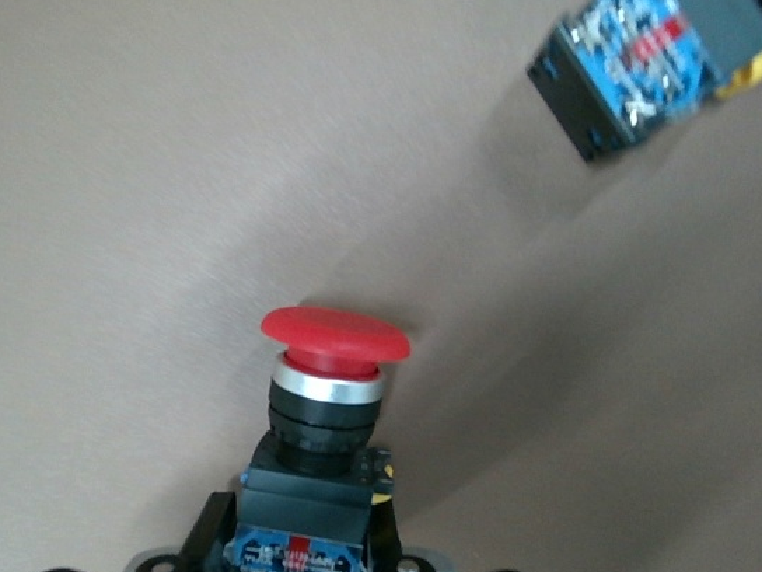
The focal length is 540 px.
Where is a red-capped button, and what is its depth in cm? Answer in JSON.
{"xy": [338, 344], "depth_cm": 12.8}
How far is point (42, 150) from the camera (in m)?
0.165
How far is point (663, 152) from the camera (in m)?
0.156
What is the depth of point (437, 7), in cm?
15.5
